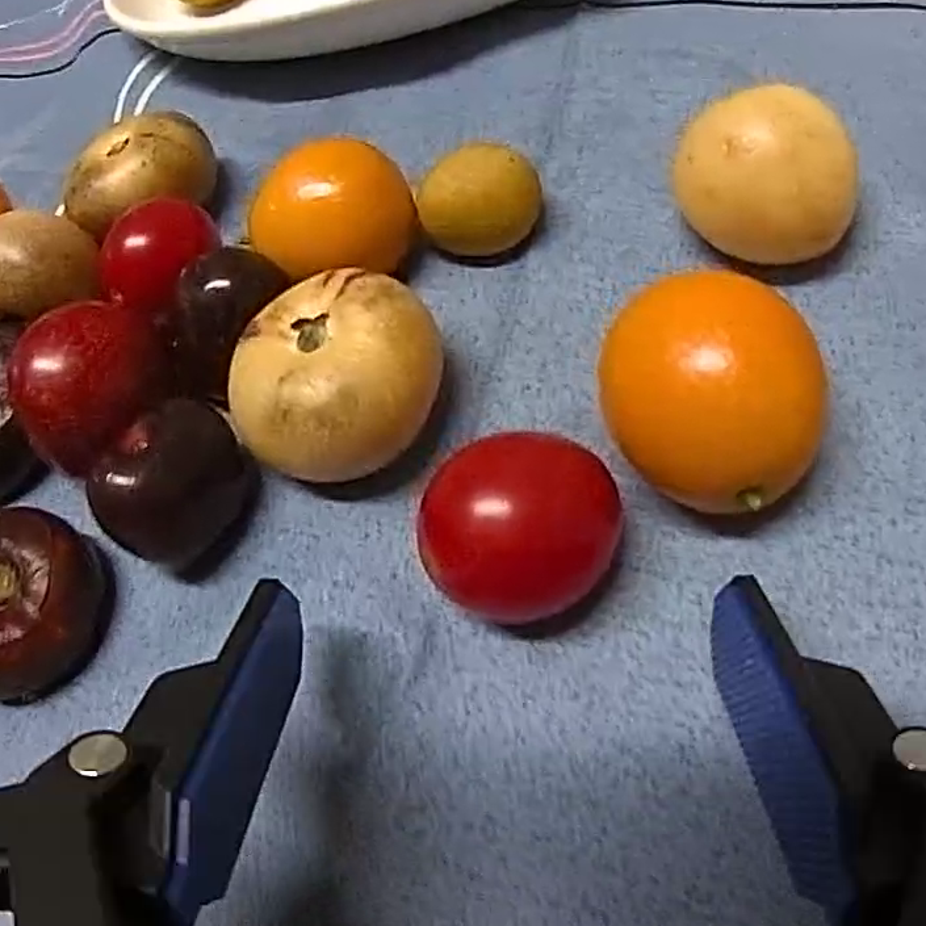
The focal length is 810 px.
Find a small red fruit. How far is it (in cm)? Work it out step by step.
Position in the image: (519, 518)
Edge pixels: (418, 528), (621, 528)
Apparent size = 621 − 418 = 203 px
Actual size ≈ 3.0 cm
Distance = focal length × actual size / apparent size = 810 × 3.0 / 203 = 12.0 cm
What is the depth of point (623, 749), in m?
0.114
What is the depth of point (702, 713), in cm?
11.5
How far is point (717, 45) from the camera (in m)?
0.212
